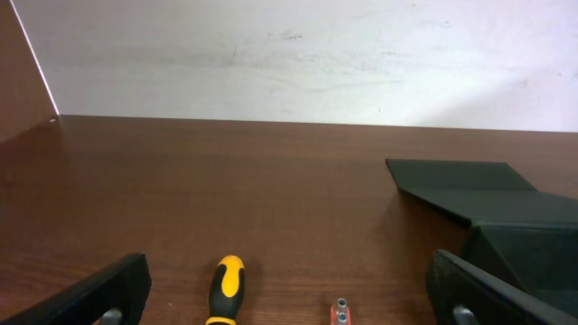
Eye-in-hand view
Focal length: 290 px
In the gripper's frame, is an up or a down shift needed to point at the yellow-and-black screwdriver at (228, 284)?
Down.
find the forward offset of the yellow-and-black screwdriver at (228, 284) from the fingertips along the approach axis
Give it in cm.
About 10.7 centimeters.
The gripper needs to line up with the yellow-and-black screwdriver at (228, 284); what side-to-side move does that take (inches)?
2.1 inches left.
